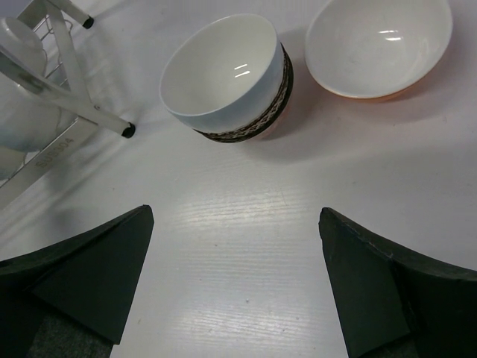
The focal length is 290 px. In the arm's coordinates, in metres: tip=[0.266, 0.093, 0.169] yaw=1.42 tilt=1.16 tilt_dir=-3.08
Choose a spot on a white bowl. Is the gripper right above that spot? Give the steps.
White bowl: at (370, 48)
Going straight down, the gripper lands at: (310, 231)
Offset right in the image ~ 0.072 m
Offset up in the image ~ 0.184 m
Image right, in the arm's axes = (cos(yaw), sin(yaw)) = (cos(1.42), sin(1.42)) = (0.150, 0.989)
Image up, in the arm's axes = (-sin(yaw), cos(yaw)) = (-0.989, 0.150)
Move = offset right * image right + offset up * image up = 0.072 * (0.150, 0.989) + 0.184 * (-0.989, 0.150) = (-0.171, 0.099) m
Goal = tip + move = (0.266, 0.093) + (-0.171, 0.099) = (0.095, 0.192) m
Length of the move = sqrt((-0.171)**2 + 0.099**2) = 0.198 m
Lined up (within 0.02 m)? 0.198 >= 0.02, so no
